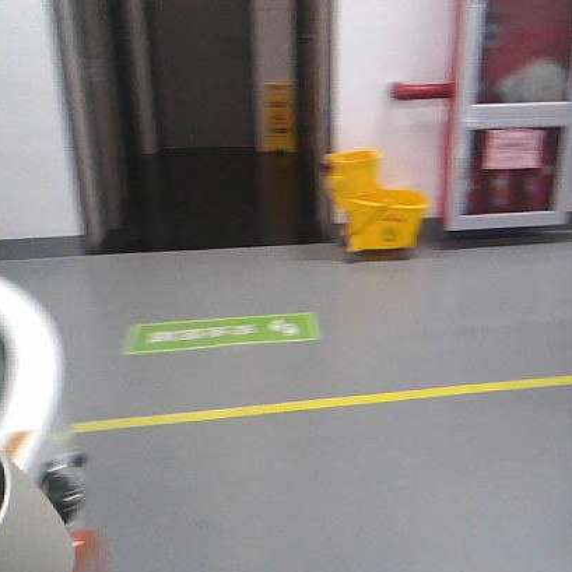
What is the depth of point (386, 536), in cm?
184.4
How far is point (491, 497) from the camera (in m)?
1.967
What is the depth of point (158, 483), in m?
2.046
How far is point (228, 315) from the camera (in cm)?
302.0
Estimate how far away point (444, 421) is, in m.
2.331
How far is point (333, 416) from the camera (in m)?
2.352
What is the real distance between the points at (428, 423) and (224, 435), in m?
0.682
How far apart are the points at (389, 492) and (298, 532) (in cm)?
28.0
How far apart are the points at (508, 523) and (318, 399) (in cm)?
83.9
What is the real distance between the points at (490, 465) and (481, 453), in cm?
5.3
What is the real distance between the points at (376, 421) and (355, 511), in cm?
42.4
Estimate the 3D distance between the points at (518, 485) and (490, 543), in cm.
29.2
